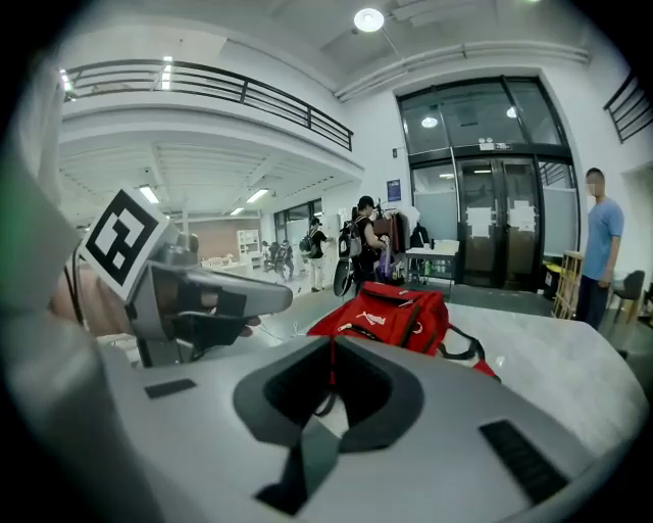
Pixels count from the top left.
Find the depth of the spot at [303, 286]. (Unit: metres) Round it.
The camera is 3.7 m from the spot at [303, 286].
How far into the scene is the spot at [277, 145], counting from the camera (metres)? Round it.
1.8 m or so.
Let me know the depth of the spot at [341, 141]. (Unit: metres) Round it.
About 3.1 m.
